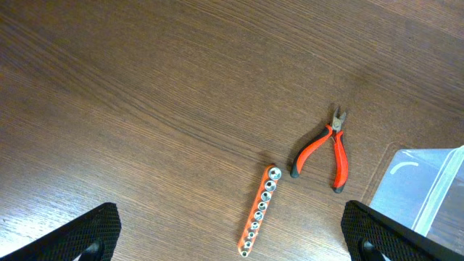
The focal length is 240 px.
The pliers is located 25.5 cm from the end effector's fingertips.
